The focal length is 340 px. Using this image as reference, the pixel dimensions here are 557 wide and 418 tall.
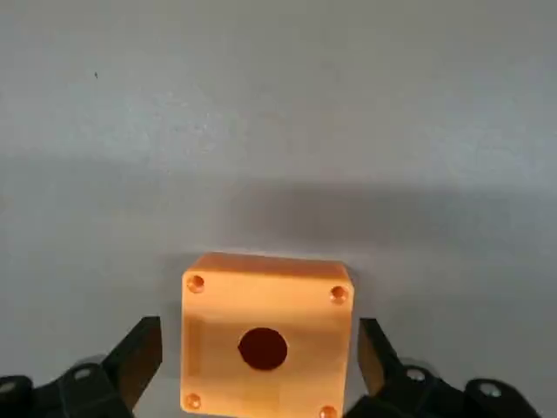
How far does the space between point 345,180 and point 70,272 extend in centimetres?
15.7

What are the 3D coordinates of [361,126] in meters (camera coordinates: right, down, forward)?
(0.041, -0.044, 0.170)

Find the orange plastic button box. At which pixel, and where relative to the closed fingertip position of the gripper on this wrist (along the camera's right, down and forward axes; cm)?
(265,331), offset (0.2, 0.4, 0.0)

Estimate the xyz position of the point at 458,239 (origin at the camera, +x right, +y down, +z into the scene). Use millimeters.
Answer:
(93, 13, 175)

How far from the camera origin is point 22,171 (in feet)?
0.583

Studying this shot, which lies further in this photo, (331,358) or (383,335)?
(331,358)

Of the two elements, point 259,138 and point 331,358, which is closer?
point 331,358

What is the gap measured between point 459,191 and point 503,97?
5.0 centimetres

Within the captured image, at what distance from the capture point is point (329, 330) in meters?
0.149

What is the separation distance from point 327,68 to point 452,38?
0.203 ft

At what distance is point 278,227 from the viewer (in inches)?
6.99

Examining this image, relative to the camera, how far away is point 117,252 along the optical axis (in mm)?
182

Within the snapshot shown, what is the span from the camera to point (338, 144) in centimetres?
17.1

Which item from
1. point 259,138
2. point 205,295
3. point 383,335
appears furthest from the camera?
point 259,138

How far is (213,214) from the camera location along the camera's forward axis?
17.8 cm

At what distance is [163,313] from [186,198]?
6.5 cm

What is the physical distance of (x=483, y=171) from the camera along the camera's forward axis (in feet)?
0.560

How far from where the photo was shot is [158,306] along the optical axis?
0.606 feet
